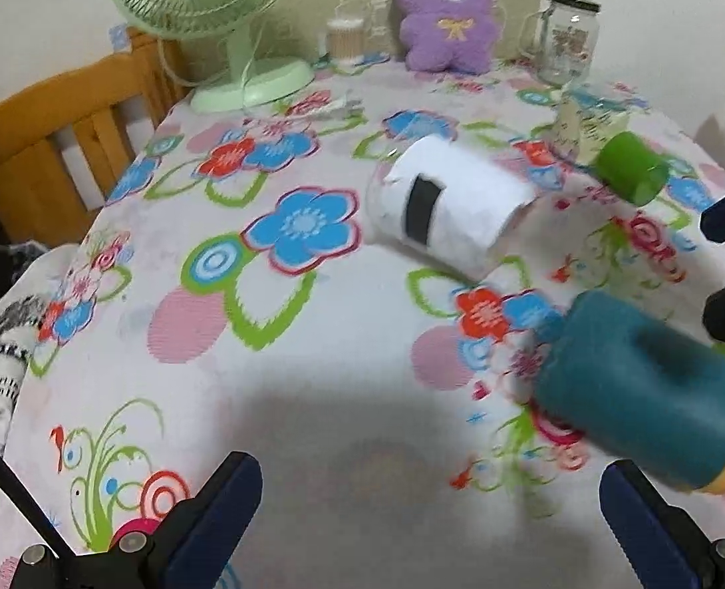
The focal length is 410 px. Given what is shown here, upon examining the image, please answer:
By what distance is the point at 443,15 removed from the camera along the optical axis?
1.470ft

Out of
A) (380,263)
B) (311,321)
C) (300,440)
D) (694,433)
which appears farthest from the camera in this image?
(380,263)

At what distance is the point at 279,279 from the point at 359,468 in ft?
0.429

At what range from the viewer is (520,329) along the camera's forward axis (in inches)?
8.40

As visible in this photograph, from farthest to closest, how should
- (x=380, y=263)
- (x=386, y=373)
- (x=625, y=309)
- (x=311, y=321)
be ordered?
(x=380, y=263)
(x=311, y=321)
(x=386, y=373)
(x=625, y=309)

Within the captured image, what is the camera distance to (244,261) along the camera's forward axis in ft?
0.883

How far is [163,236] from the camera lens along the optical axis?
0.989 ft

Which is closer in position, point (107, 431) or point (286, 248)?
point (107, 431)

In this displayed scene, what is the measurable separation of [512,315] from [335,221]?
0.140m

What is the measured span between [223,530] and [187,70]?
68.4 centimetres

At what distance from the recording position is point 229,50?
0.459 metres

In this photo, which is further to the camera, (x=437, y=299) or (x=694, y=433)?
(x=437, y=299)

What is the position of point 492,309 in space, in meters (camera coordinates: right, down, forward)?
(0.074, 0.008, 0.225)

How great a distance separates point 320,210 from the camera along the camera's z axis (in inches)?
11.75

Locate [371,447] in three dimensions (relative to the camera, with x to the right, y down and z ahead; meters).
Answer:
(0.003, 0.069, 0.177)

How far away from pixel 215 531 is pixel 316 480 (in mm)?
94

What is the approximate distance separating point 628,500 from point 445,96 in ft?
1.534

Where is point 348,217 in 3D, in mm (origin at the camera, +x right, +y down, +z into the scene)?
(-11, -55, 290)

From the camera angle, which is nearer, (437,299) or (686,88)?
(437,299)

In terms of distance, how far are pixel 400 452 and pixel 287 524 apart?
0.061 metres

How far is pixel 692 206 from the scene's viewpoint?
0.291 m

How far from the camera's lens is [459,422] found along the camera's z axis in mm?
181

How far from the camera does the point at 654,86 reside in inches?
22.73
